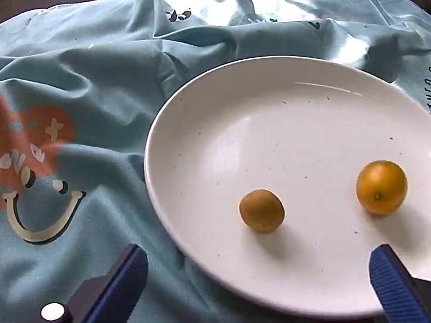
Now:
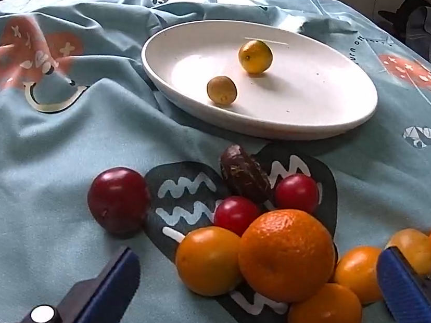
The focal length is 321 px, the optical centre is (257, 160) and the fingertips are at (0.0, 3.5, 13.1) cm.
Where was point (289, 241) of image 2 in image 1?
out of view
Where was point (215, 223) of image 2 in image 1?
out of view
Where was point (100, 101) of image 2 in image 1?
[98, 234]
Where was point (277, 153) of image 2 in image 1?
out of view
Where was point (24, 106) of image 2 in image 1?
[7, 240]
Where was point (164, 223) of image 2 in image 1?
out of view
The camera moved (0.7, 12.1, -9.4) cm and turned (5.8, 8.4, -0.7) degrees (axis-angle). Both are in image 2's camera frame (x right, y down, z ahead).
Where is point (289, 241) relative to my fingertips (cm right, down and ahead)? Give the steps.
Same point in image 1: out of view, so can't triangulate
Estimated depth ≈ 13.7 cm
Right of the camera = (x - centre x) · depth / focal length = (289 - 257) · 13.7 / 321 = 1.4 cm
Down from the camera = (y - centre y) · depth / focal length = (241 - 160) · 13.7 / 321 = 3.5 cm
Offset = (right, down, depth) - fingertips = (1.4, 3.5, 13.7) - (0.0, 3.5, 13.1) = (1.4, 0.0, 0.6) cm
Between the fingers? maybe
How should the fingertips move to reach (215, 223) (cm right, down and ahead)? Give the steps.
Same point in image 1: out of view, so can't triangulate
Estimated depth ≈ 19.1 cm
Right of the camera ≈ -2.5 cm
Down from the camera ≈ 3.9 cm
Offset = (right, down, depth) - fingertips = (-2.5, 3.9, 19.1) - (0.0, 3.5, 13.1) = (-2.5, 0.4, 6.0) cm
Between the fingers? no
